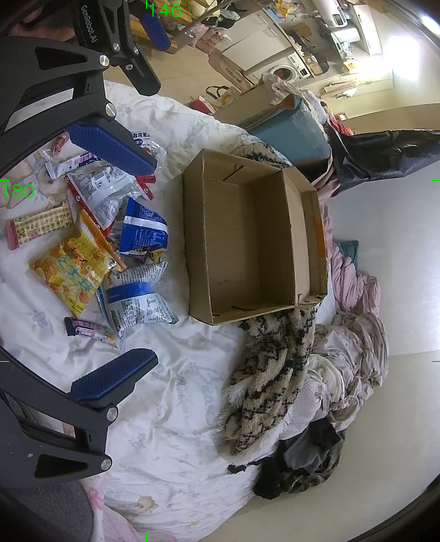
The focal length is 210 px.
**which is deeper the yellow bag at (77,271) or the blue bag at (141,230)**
the blue bag

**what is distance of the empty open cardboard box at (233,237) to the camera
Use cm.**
around 44.3cm

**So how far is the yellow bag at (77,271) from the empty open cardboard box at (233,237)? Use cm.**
around 31.9cm

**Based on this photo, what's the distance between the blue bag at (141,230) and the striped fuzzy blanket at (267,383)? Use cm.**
around 38.3cm

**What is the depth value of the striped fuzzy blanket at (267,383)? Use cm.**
around 38.1cm

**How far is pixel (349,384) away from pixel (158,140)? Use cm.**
around 107.6cm

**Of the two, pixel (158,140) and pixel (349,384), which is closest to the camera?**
pixel (158,140)

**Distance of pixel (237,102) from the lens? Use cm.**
around 87.1cm

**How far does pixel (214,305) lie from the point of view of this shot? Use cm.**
around 40.9cm

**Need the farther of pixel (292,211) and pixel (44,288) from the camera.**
pixel (292,211)

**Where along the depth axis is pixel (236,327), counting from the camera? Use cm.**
around 44.7cm

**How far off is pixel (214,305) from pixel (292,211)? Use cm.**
around 25.0cm

